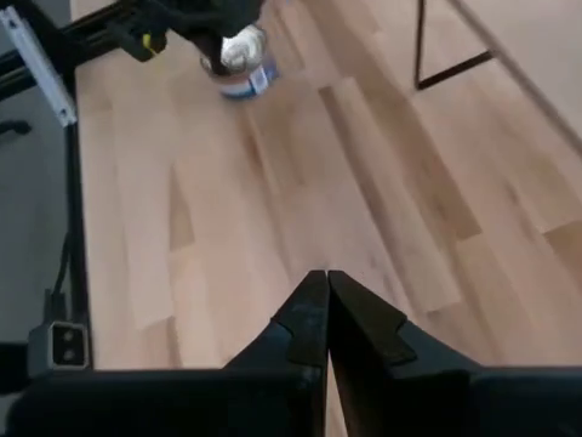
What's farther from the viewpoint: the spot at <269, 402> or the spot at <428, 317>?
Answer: the spot at <428, 317>
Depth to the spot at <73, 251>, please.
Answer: 455 mm
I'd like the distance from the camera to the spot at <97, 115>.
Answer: 539 mm
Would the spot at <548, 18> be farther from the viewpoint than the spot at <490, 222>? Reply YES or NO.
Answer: YES
